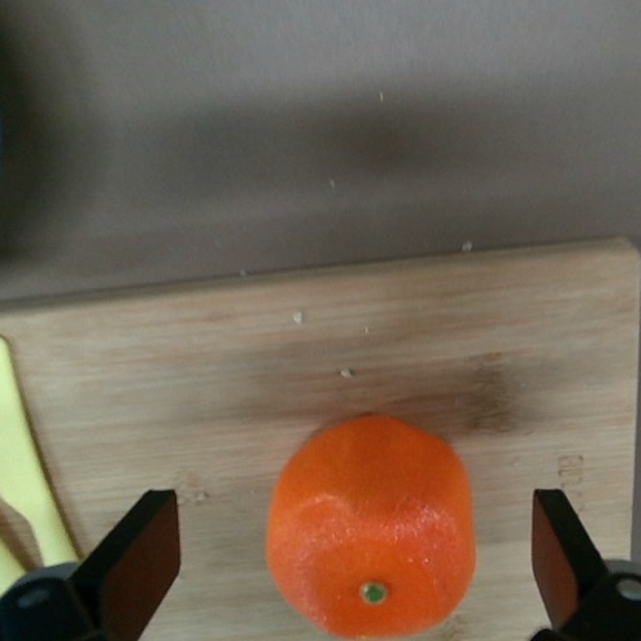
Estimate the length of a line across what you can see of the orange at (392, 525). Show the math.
Real size ~ 6.7 cm
Edge pixels: (267, 530), (473, 522)
Size in pixels = sqrt((473 - 267)**2 + (530 - 522)**2) = 206 px
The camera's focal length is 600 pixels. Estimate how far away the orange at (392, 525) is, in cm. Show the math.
Distance = focal length * real size / size in pixels = 600 * 6.7 / 206 = 19.5 cm
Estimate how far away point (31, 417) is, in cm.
22.6
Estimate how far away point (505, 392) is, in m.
0.225
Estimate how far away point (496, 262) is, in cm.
20.9
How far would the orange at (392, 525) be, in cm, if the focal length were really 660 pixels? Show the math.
Distance = focal length * real size / size in pixels = 660 * 6.7 / 206 = 21.5 cm
